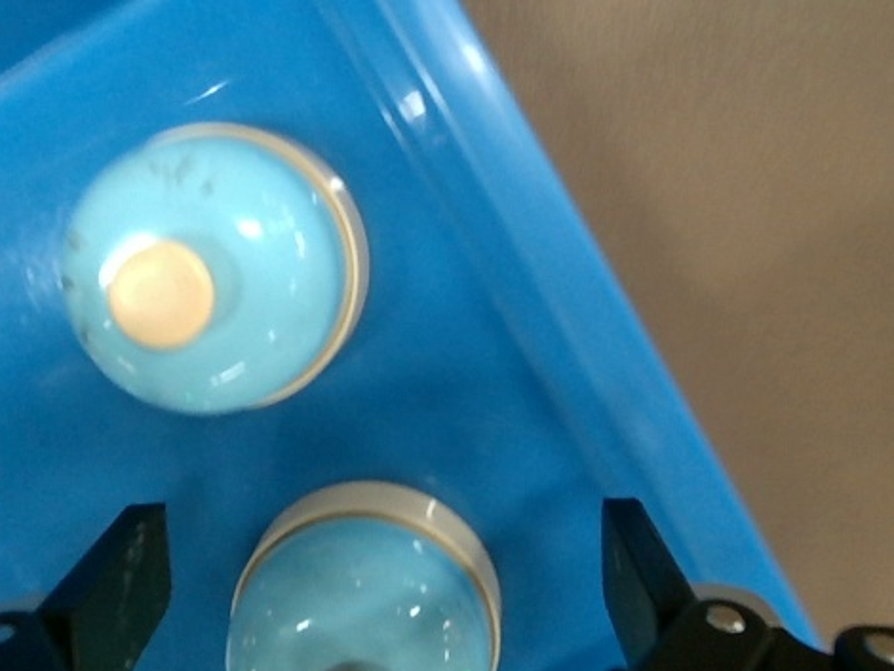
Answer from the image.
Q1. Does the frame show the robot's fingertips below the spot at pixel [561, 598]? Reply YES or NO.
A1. NO

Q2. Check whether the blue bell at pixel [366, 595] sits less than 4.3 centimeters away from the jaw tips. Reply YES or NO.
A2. YES

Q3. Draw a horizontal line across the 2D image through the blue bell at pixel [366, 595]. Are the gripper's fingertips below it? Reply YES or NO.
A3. NO

